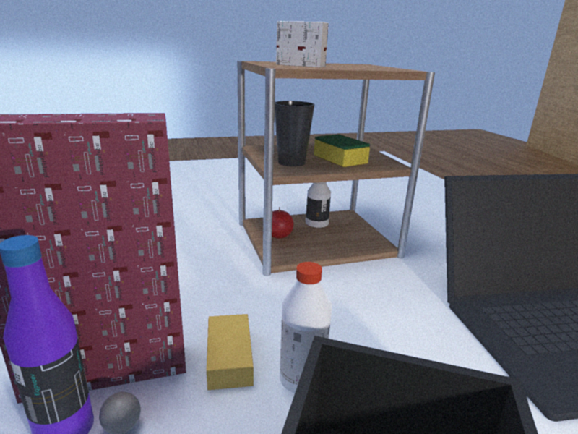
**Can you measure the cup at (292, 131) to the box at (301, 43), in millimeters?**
I'd say 149 mm.

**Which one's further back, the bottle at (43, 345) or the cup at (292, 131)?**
the cup

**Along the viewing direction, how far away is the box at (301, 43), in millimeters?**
707 mm, roughly.

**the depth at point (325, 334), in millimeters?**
Roughly 487 mm.

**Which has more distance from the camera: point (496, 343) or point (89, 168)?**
Point (496, 343) is further.

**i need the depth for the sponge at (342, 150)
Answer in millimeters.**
The camera is 768 mm from the sponge at (342, 150).

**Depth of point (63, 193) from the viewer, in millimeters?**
Looks like 406 mm.

